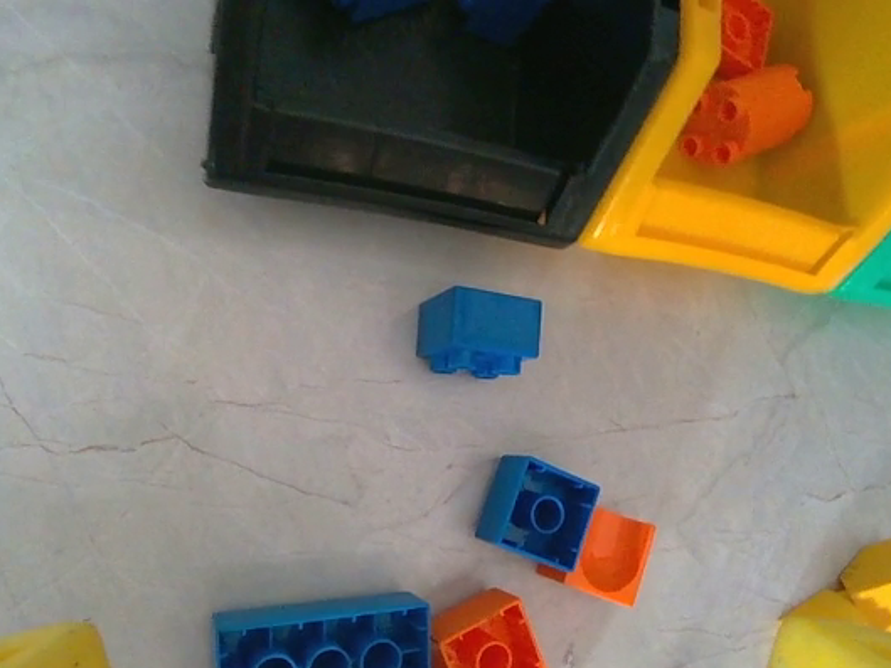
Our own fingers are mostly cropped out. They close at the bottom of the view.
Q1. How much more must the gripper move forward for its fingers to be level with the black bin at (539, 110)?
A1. 181 millimeters

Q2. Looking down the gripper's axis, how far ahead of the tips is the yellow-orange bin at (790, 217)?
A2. 174 millimeters

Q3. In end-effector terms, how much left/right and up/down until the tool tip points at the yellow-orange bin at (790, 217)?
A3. right 129 millimeters / up 30 millimeters

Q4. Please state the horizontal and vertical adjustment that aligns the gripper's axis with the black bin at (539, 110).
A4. right 37 millimeters / up 65 millimeters

